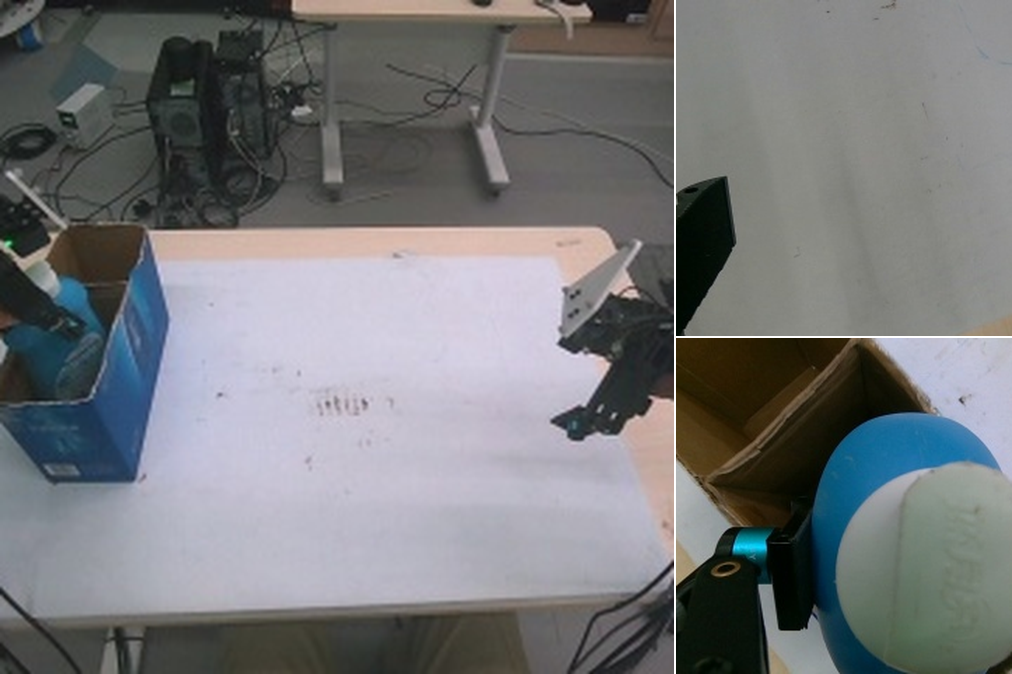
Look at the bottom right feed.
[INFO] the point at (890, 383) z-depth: 5.6 inches
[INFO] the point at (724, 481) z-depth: 5.7 inches
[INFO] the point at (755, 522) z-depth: 5.9 inches
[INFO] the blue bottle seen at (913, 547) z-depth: 2.3 inches
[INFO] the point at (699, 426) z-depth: 7.8 inches
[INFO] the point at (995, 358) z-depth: 10.9 inches
